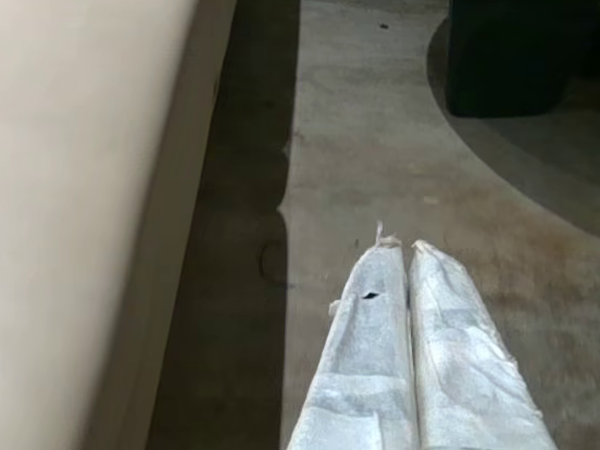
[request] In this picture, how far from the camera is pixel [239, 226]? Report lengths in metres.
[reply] 1.073 metres
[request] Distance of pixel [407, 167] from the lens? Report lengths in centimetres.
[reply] 121.2 centimetres
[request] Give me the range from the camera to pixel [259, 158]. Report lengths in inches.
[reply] 47.3 inches
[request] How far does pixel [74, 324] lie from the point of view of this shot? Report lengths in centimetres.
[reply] 39.6 centimetres
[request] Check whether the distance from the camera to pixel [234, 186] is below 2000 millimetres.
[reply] Yep
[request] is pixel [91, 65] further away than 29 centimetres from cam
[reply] Yep
